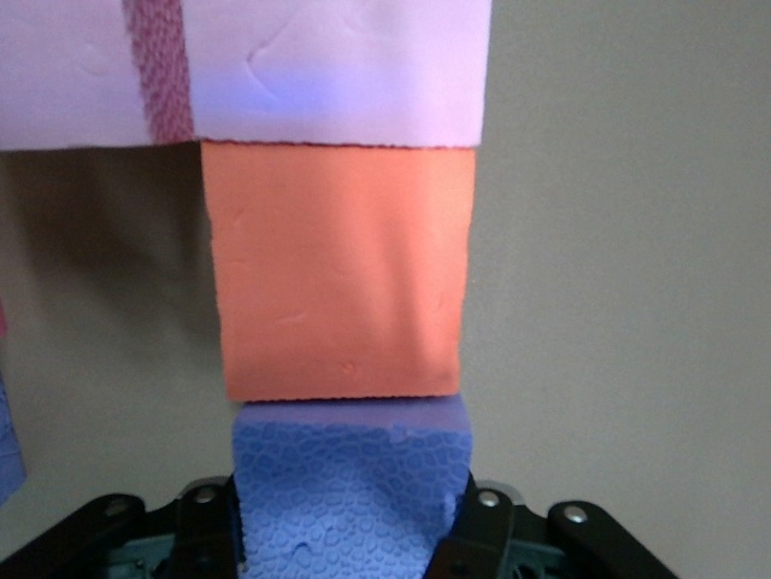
Is the orange block at [339, 241] less broad than 0.04 meters? no
To get to the orange block at [339, 241], does the bluish block at [352, 485] need to travel up or down in the frame? up
